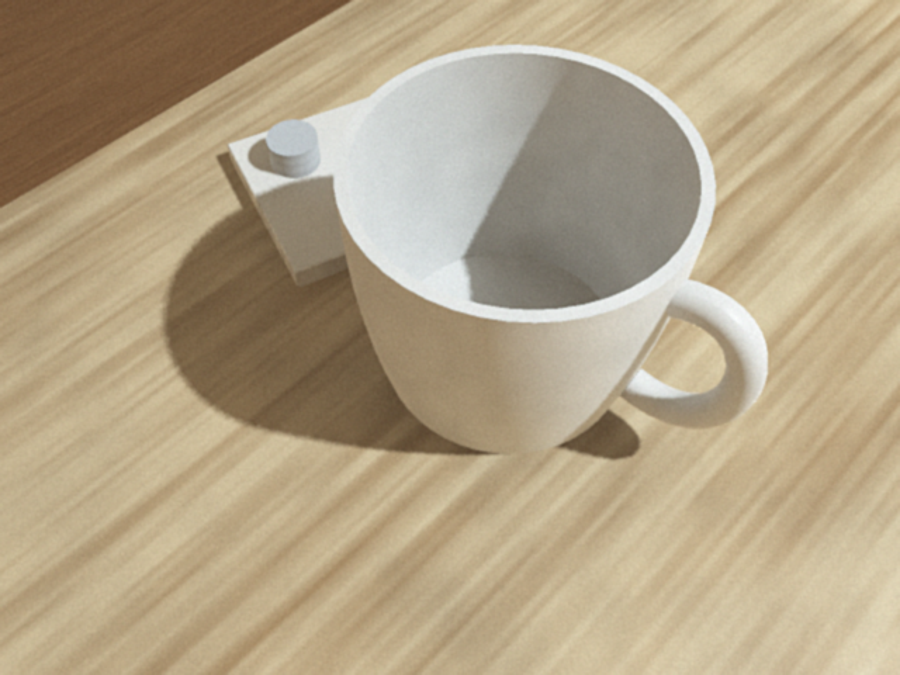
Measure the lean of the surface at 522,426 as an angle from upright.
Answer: about 8°
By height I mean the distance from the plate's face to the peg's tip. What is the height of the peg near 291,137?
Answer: about 1.1 cm
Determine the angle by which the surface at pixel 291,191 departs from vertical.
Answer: about 90°
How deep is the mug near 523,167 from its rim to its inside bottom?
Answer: about 7.7 cm
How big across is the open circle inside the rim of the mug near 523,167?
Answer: about 8.7 cm
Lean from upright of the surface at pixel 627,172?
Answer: about 4°
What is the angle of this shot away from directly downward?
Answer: about 34°
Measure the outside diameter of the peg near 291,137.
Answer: about 1.8 cm
